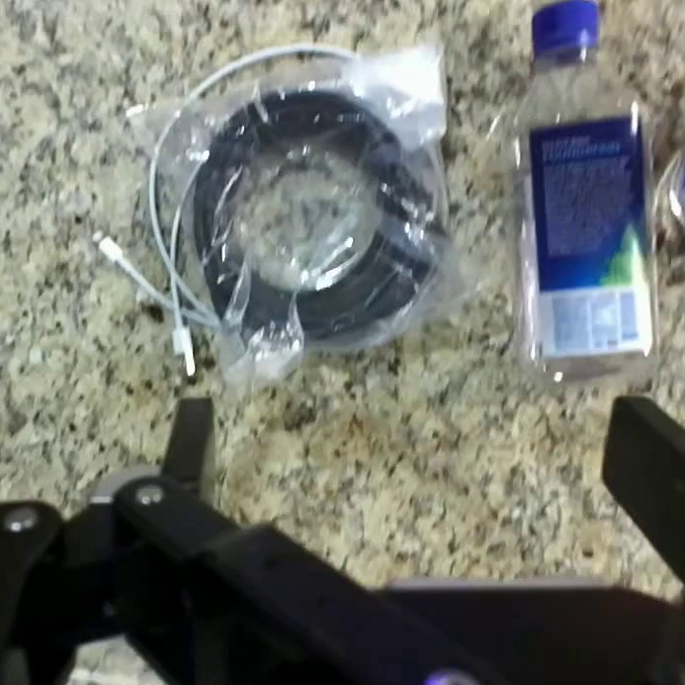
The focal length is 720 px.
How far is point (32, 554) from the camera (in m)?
0.100
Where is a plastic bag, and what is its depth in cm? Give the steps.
Location: (299, 194)
Edges: (159, 248), (445, 183)
Span in the image = √((445 − 159)² + (248 − 183)²) = 293 px
Actual span ≈ 16.1 cm
Distance from the camera = focal length × actual span / span in the image = 720 × 16.1 / 293 = 39.6 cm
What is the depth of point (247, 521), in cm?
43.2
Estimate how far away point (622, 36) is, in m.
0.376
